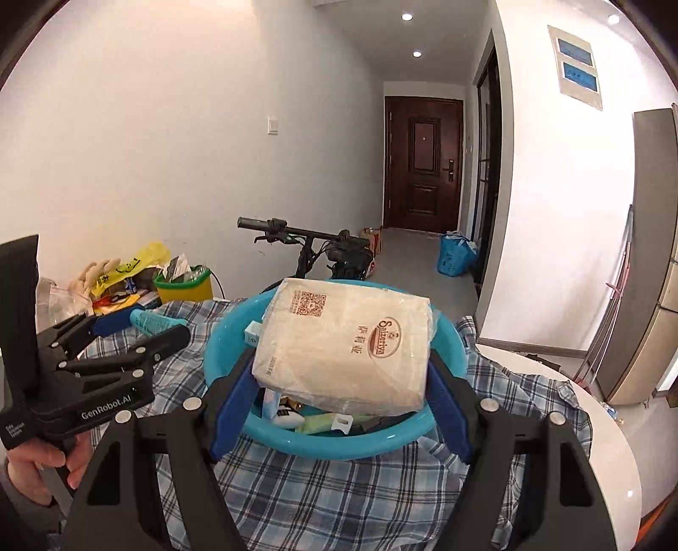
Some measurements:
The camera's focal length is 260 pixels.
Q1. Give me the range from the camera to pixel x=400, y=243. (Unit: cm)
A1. ~350.5 cm

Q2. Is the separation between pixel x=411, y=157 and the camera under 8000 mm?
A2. yes

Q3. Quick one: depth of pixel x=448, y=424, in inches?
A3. ~2.9 in

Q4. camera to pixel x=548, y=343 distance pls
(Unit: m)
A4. ~1.337 m

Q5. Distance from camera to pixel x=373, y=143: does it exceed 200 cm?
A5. yes

